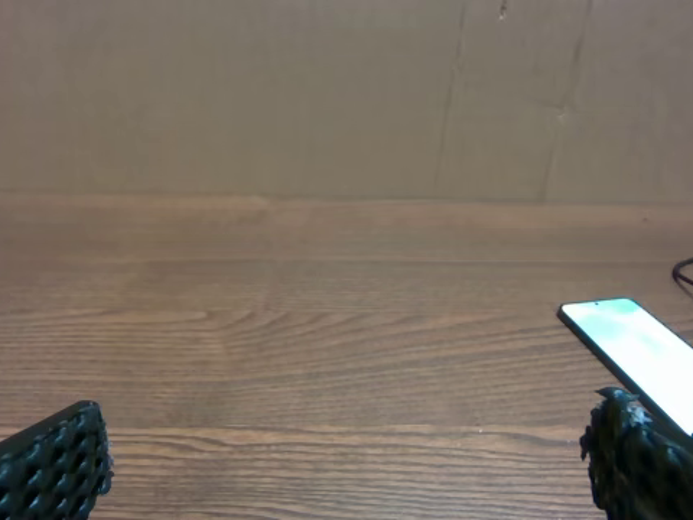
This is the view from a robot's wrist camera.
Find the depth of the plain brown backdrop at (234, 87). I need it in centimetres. 55.4 centimetres or so.
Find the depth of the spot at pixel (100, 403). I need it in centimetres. 30.5 centimetres or so.
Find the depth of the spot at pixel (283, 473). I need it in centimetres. 27.0 centimetres or so.
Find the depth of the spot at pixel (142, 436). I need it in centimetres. 28.5 centimetres or so.
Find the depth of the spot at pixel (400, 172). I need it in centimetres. 61.5 centimetres or so.
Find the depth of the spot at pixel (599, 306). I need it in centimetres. 41.5 centimetres or so.
